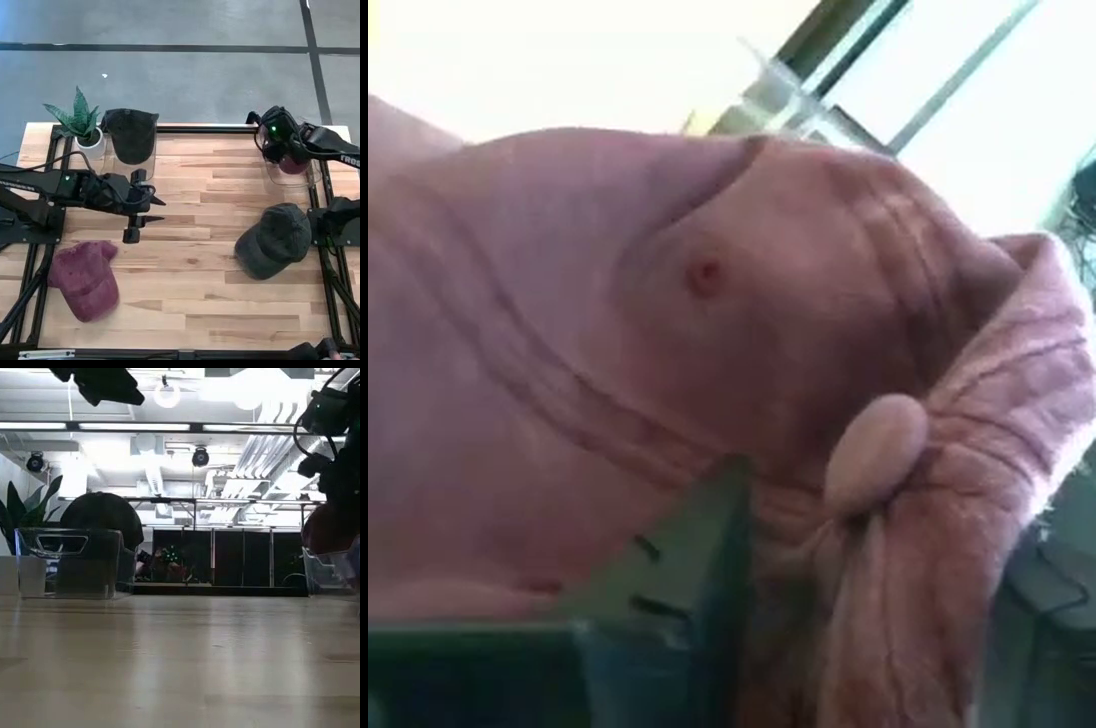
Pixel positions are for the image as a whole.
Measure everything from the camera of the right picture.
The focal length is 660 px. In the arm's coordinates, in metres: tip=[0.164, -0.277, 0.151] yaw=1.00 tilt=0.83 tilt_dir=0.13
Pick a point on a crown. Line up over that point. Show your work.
Crown: at (510, 347)
Spot straight below the gripper: (472, 46)
Error right in the picture ≈ -0.033 m (measured in the arm's xy plane; from this camera angle, the point appears right of the landing spot)
Error up in the picture ≈ 0.017 m (measured in the arm's xy plane; from this camera angle, the point appears below the landing spot)
Picture right, in the arm's axes = (cos(yaw), sin(yaw)) = (cos(1.00), sin(1.00)) = (0.540, 0.841)
Picture up, in the arm's axes = (-sin(yaw), cos(yaw)) = (-0.841, 0.540)
Move = error right · picture right + error up · picture up = -0.033 · (0.540, 0.841) + 0.017 · (-0.841, 0.540) = (-0.032, -0.019) m
Goal = tip + move = (0.164, -0.277) + (-0.032, -0.019) = (0.132, -0.296) m
Length of the move = √((-0.032)² + (-0.019)²) = 0.037 m
Lined up already (within 0.02 m)? 0.037 ≥ 0.02, so no
